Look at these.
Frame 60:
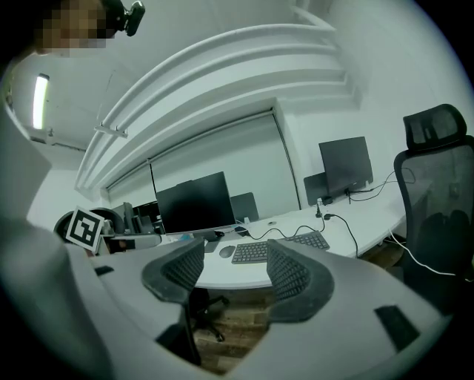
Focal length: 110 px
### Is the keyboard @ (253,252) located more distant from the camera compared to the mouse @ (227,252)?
No.

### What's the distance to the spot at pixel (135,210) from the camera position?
156.3 cm.

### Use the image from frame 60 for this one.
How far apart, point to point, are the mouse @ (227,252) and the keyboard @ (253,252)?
15.5 cm.

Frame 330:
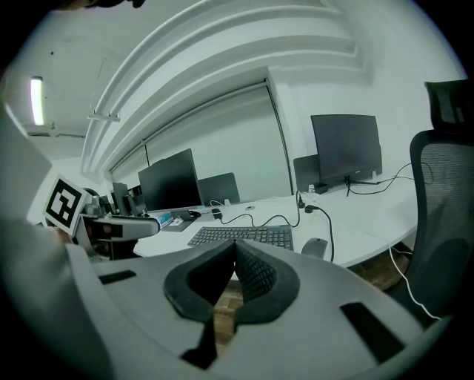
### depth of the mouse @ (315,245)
26.0 cm.

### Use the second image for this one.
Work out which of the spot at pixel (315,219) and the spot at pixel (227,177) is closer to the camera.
The spot at pixel (315,219).

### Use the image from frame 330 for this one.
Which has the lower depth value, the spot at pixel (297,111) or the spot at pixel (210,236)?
The spot at pixel (210,236).

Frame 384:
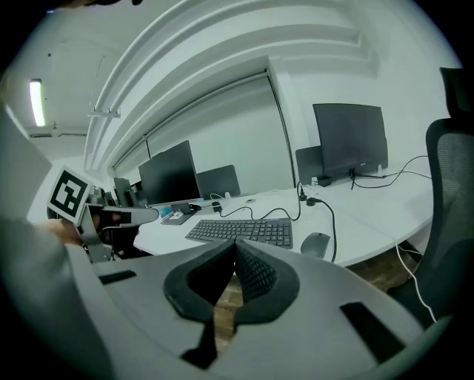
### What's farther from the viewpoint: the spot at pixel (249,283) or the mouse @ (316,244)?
The mouse @ (316,244).

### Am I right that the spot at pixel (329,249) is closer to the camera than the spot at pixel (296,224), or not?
Yes.

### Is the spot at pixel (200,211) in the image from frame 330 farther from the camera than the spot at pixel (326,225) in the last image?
Yes.

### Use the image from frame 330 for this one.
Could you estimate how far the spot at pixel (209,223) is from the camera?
63.6 cm.

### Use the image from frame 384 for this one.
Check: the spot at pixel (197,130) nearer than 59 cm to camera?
No.

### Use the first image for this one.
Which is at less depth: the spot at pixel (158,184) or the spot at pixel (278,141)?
The spot at pixel (278,141).

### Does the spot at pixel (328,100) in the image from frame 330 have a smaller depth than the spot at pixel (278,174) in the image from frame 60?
Yes.

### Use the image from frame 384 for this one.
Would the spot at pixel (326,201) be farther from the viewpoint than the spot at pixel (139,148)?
No.

